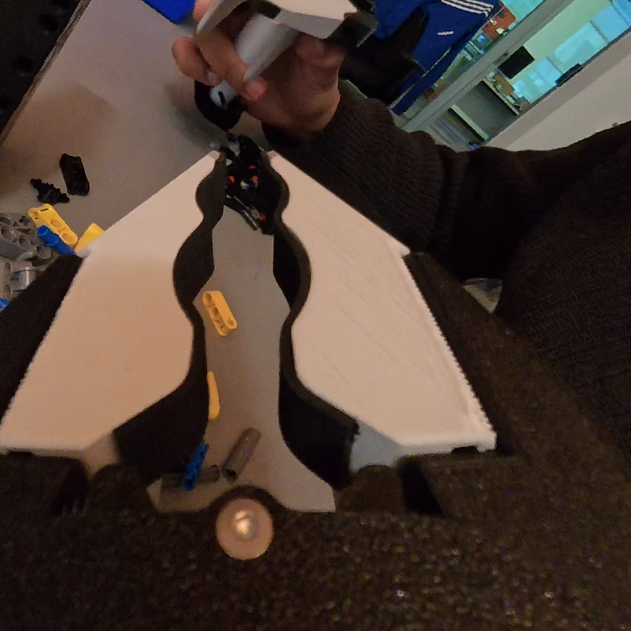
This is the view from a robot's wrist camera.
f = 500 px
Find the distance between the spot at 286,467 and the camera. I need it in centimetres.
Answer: 24 centimetres
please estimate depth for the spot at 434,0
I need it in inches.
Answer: 83 inches
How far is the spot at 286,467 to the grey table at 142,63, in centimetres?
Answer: 29 centimetres
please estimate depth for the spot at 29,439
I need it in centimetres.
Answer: 6 centimetres
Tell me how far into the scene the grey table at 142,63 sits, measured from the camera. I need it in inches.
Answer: 13 inches
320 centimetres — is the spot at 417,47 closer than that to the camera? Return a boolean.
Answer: true
